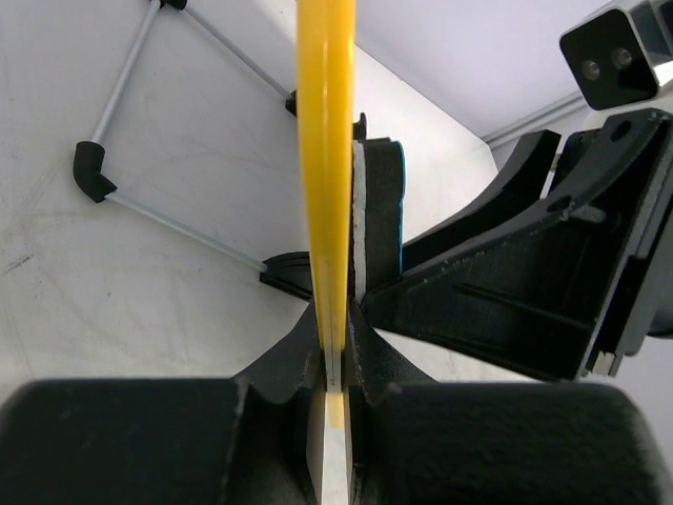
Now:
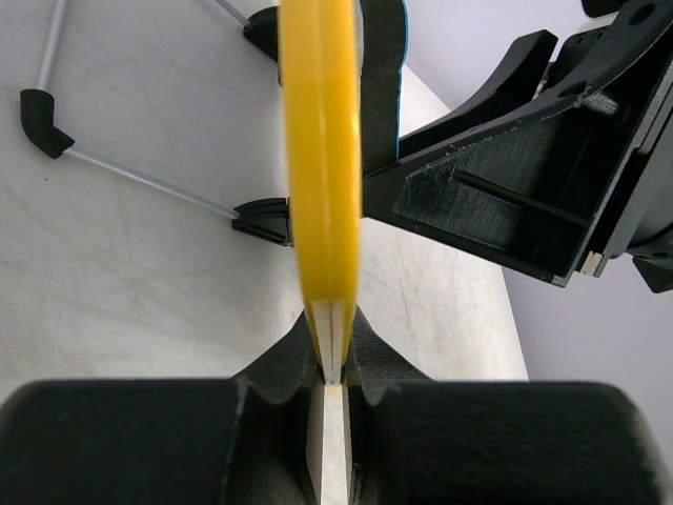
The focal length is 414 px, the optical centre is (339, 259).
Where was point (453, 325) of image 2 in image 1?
hidden
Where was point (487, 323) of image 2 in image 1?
hidden
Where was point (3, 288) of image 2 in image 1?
hidden
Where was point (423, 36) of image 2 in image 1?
[440, 69]
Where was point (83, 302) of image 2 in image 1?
hidden
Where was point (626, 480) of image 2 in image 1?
on the gripper
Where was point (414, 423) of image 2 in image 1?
on the gripper
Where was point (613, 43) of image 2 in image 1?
moved
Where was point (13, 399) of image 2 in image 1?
on the gripper
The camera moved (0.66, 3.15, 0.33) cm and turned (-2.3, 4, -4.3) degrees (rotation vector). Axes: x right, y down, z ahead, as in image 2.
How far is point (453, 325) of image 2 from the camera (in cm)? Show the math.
Match in image 1: hidden, so can't triangulate
Estimated depth ≈ 51.7 cm
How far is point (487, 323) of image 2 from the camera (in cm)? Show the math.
Match in image 1: hidden, so can't triangulate
Estimated depth ≈ 65.8 cm
